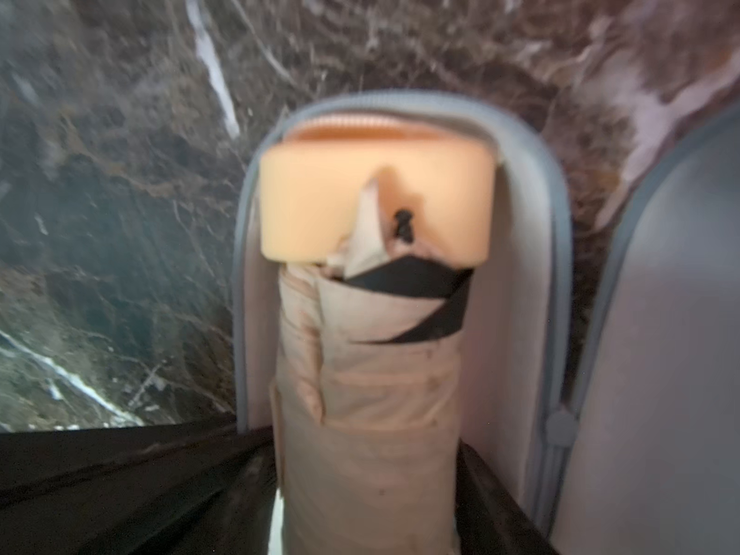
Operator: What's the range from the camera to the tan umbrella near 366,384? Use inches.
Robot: The tan umbrella near 366,384 sits about 2.5 in away.
